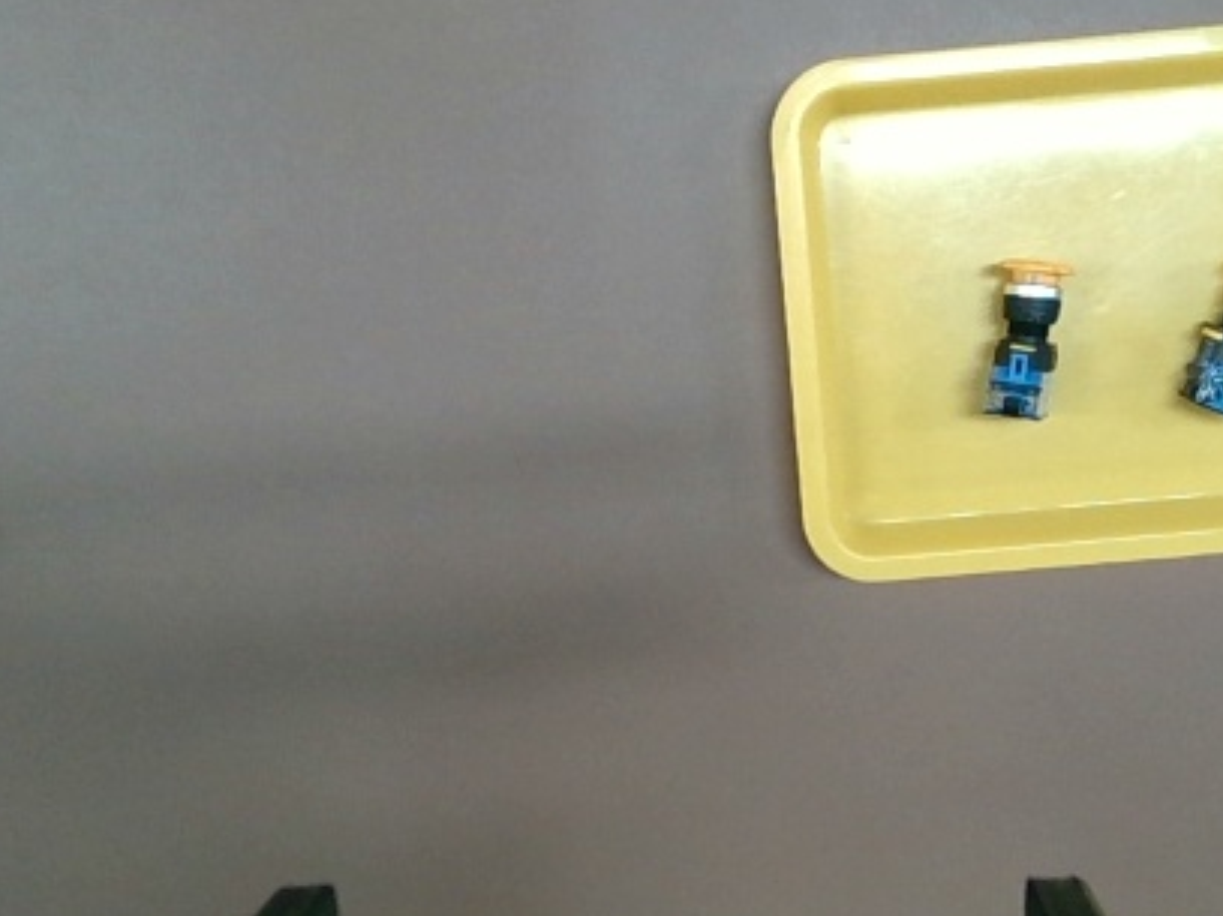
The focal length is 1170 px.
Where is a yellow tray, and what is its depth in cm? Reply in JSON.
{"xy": [1152, 160], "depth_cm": 59.3}
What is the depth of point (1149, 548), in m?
0.61
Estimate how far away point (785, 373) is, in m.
0.62
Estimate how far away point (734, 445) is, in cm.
62.7
